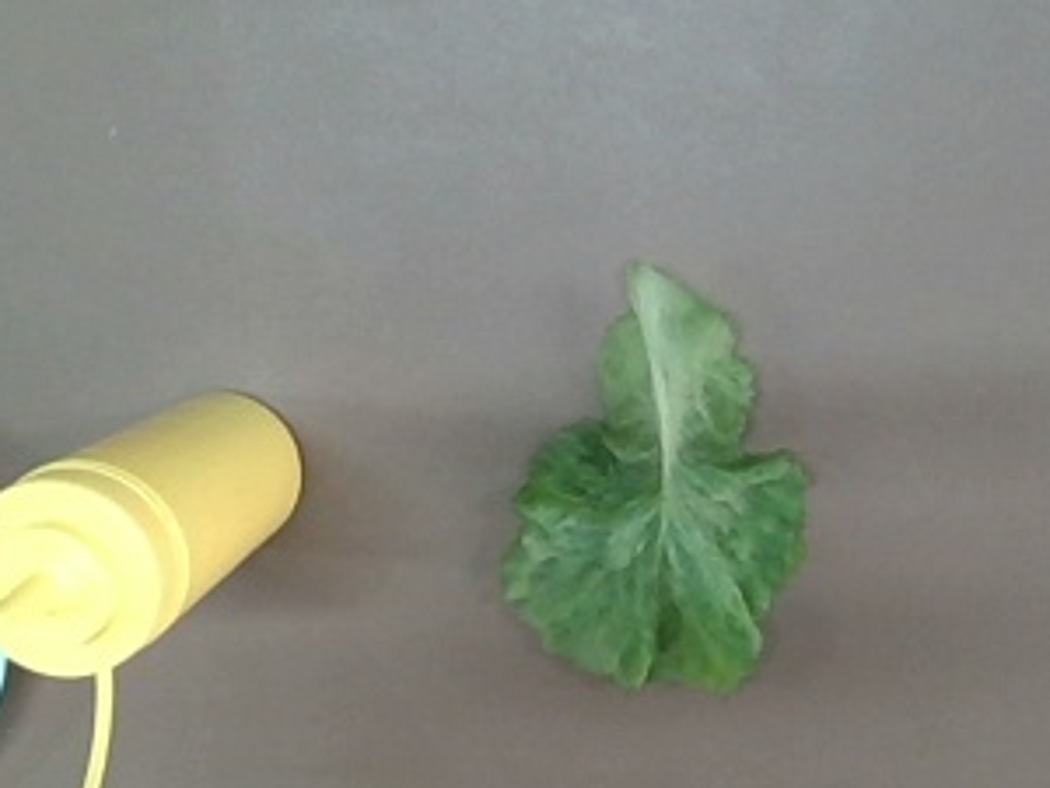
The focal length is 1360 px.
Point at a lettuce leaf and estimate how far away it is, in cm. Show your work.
Pixel: (659, 541)
Endpoints: (590, 671), (745, 360)
Apparent size = sqrt((745 - 590)**2 + (671 - 360)**2) = 347 px
Real size ~ 14.2 cm
Depth = focal length * real size / apparent size = 1360 * 14.2 / 347 = 55.7 cm
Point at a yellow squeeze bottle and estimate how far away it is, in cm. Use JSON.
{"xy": [92, 551], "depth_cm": 39.4}
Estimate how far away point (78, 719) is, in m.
0.593
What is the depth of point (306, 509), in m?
0.562
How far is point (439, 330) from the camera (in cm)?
54.0
